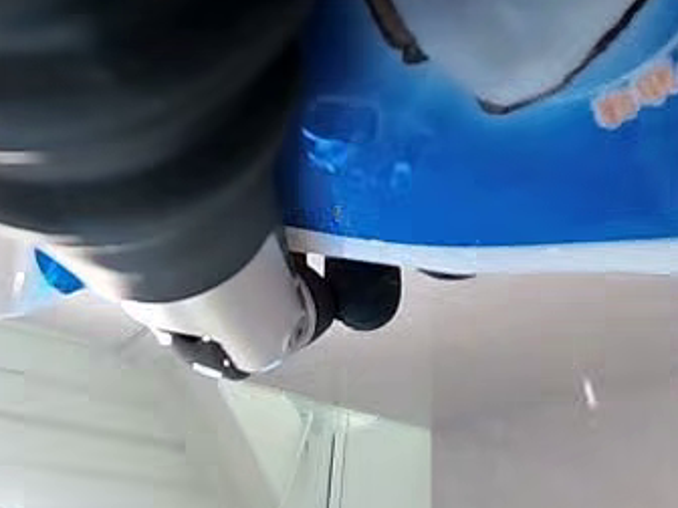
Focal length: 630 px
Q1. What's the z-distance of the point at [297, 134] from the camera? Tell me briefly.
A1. Close to 0.111 m.

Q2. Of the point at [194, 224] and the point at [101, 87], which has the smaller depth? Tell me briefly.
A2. The point at [101, 87] is nearer.

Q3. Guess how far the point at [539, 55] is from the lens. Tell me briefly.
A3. About 0.088 m.

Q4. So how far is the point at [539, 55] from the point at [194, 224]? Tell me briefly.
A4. That's roughly 0.054 m.

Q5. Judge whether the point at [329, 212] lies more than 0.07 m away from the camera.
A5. Yep

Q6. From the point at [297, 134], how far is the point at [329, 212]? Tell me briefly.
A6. roughly 0.015 m

